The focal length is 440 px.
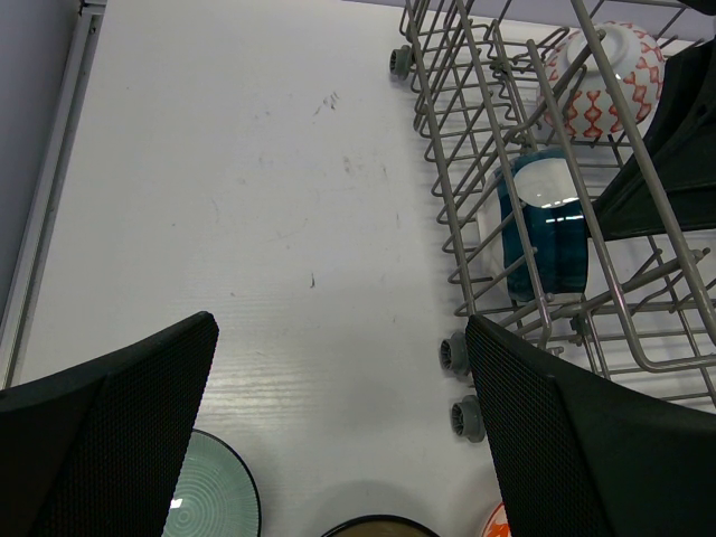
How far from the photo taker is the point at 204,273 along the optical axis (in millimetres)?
378

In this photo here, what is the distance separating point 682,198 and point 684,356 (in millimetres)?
253

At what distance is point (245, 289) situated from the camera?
1.243 ft

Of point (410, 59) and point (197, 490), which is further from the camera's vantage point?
point (410, 59)

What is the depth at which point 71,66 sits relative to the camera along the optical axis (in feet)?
1.531

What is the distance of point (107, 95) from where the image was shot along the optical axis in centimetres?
43.6

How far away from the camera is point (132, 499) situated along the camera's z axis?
96mm

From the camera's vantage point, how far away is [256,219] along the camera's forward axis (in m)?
0.407

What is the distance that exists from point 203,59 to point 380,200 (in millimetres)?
252

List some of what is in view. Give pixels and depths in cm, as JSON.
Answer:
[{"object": "red lattice", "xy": [630, 79], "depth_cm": 39.3}]

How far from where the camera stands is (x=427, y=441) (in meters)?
0.353

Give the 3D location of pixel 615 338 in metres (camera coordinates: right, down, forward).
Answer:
(0.247, 0.064, 0.413)

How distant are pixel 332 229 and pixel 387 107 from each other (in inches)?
6.74

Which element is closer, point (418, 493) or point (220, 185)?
point (418, 493)

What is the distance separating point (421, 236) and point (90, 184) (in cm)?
31.1

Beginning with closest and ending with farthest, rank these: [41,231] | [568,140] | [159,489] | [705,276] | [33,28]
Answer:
[159,489], [568,140], [41,231], [33,28], [705,276]

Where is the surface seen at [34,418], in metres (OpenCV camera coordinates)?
(-0.050, 0.023, 0.067)

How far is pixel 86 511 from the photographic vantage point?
0.080 m
